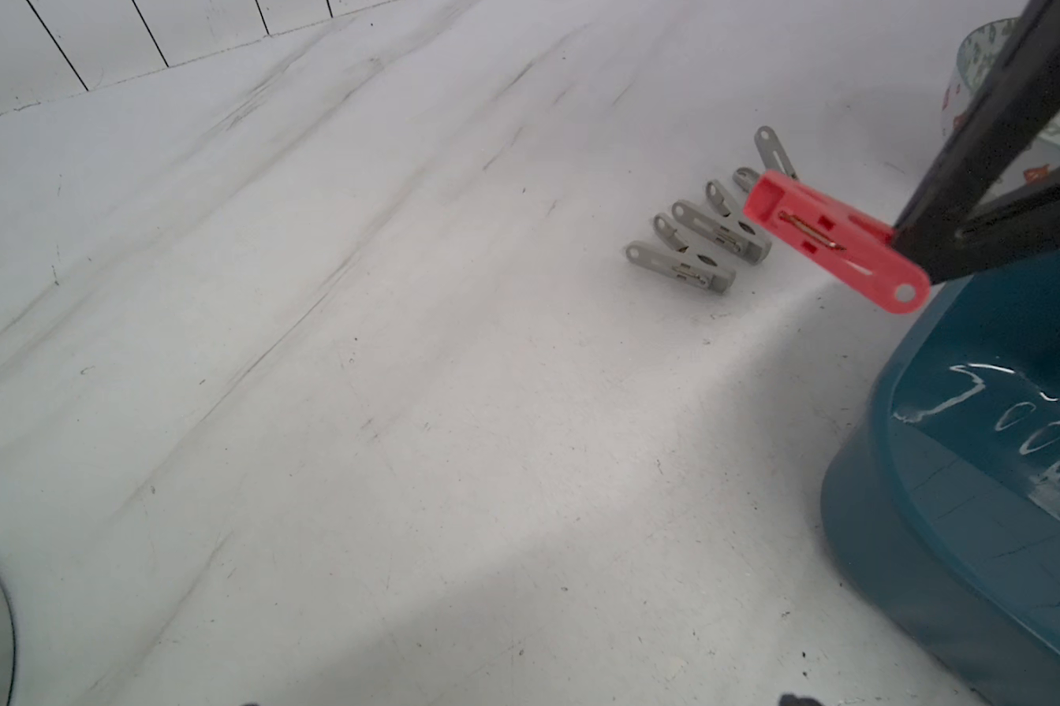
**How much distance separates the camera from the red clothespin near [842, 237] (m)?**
0.117 m

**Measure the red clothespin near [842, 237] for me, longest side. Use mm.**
44 mm

